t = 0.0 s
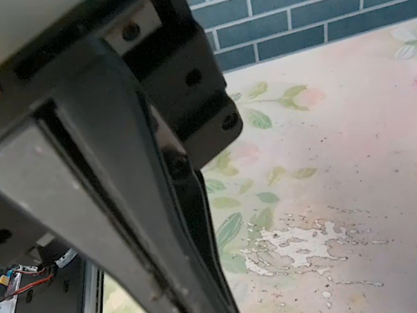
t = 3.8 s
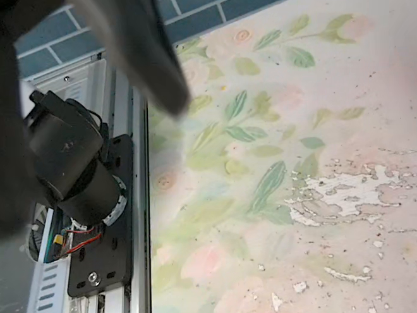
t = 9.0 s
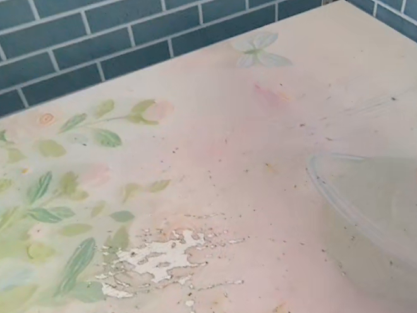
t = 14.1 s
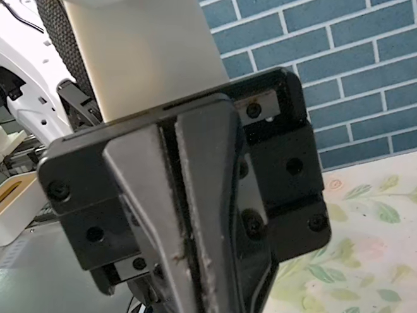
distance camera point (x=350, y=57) About 26.1 inches
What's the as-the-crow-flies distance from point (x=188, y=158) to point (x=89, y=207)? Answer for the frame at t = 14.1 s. About 1.6 inches
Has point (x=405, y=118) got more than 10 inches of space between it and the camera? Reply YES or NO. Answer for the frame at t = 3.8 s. YES
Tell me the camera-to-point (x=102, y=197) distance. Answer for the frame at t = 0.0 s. About 3.9 inches
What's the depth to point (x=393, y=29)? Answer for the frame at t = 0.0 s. About 26.3 inches
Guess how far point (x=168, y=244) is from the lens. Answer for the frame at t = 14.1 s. About 4.3 inches
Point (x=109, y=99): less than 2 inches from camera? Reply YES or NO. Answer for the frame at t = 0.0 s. NO
